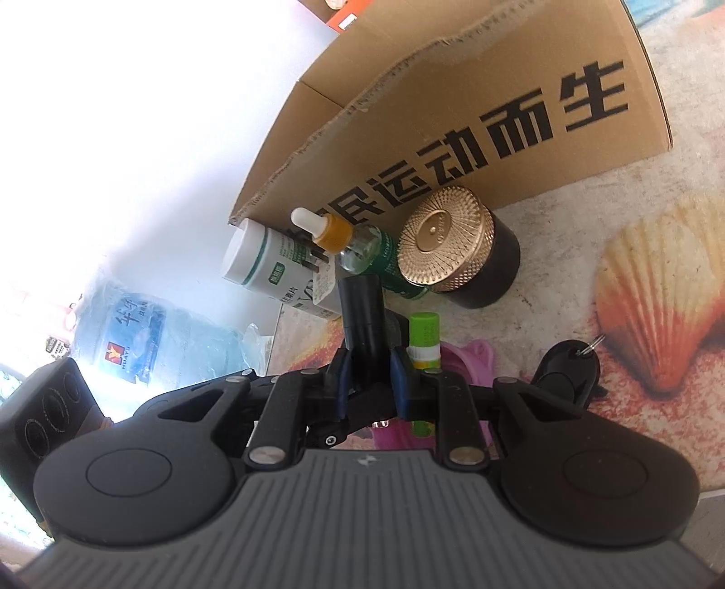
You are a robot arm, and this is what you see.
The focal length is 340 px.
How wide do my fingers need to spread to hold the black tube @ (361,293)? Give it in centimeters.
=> 1.8 centimeters
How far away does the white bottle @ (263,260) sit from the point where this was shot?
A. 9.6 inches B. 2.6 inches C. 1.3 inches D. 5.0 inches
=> A.
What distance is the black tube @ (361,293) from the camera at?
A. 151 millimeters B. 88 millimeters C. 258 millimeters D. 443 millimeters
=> A.
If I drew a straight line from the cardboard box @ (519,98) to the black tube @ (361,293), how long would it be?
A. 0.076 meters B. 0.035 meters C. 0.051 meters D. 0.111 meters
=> D.
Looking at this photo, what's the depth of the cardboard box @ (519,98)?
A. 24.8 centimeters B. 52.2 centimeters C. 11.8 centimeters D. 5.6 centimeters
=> C.
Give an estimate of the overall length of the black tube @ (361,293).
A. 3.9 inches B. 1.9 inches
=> B.
